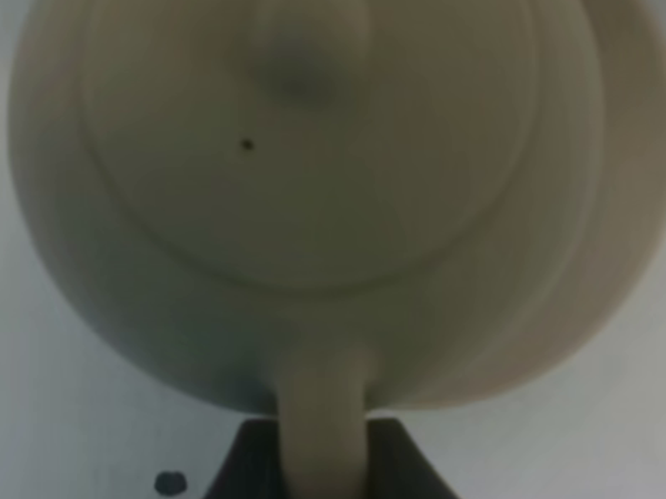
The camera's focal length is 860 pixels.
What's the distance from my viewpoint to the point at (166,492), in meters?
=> Estimated at 0.212 m.
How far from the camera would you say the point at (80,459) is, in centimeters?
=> It's 21.2 cm away.
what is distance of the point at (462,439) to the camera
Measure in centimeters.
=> Around 20.4 cm.
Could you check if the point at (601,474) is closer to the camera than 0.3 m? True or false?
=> true
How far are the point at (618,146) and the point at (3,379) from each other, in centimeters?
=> Roughly 15.1 cm in a straight line.
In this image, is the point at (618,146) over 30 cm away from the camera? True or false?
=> false
